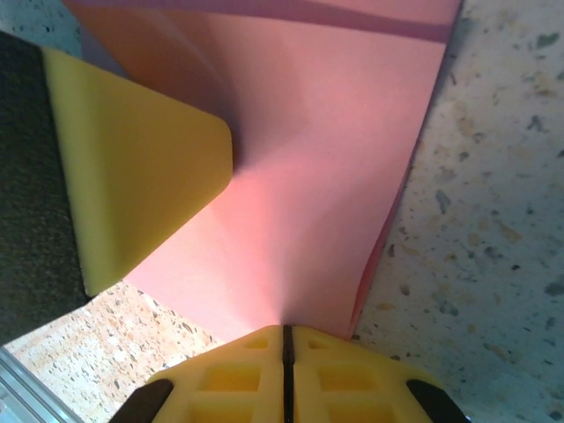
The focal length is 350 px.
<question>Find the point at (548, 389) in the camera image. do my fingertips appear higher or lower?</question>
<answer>Higher</answer>
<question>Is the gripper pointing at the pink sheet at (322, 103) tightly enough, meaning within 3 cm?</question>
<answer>Nope</answer>
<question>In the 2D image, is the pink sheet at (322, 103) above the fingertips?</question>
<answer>Yep</answer>
